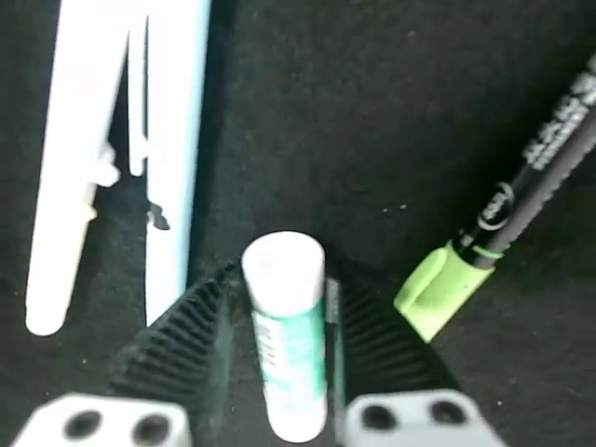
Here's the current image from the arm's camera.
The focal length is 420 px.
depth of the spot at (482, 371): 14.5cm.
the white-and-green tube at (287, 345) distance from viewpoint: 12.1cm.
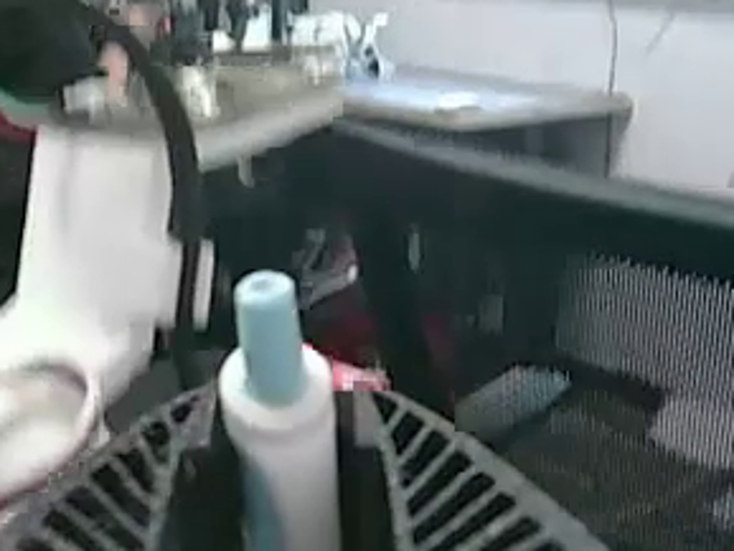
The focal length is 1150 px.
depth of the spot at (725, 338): 50.6cm.
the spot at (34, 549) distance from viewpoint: 9.9cm.
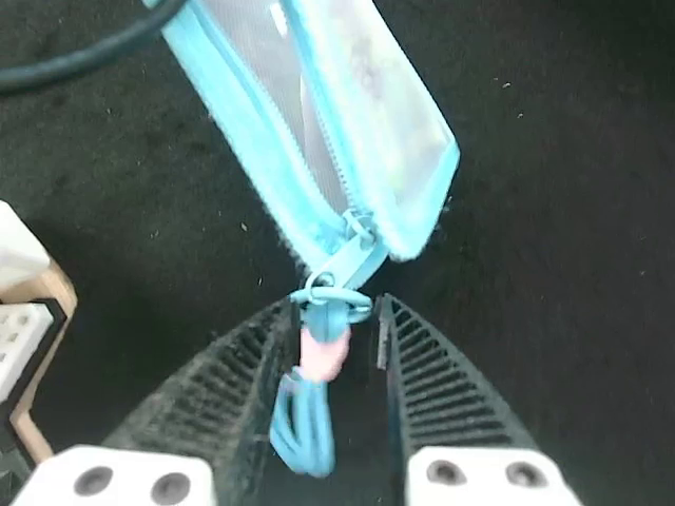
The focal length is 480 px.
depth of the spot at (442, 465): 7.9cm.
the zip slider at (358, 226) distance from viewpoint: 15.4cm.
